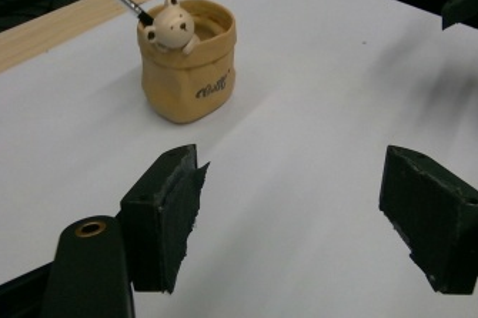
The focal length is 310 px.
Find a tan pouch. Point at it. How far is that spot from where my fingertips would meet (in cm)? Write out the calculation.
Where the fingertips would meet: pixel (290, 167), depth ~ 11.4 cm
Tan pouch: pixel (187, 80), depth ~ 24.4 cm
Ahead = object depth - fingertip depth = 24.4 - 11.4 = 13.0 cm
Right of the fingertips ~ -7.0 cm
Down from the fingertips ~ -6.0 cm
Total distance = sqrt(ahead**2 + right**2 + down**2) = sqrt(13.0**2 + (-7.0)**2 + (-6.0)**2) = 15.9 cm
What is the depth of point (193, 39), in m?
0.222
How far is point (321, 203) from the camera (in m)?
0.248
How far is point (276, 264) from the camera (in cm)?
21.5
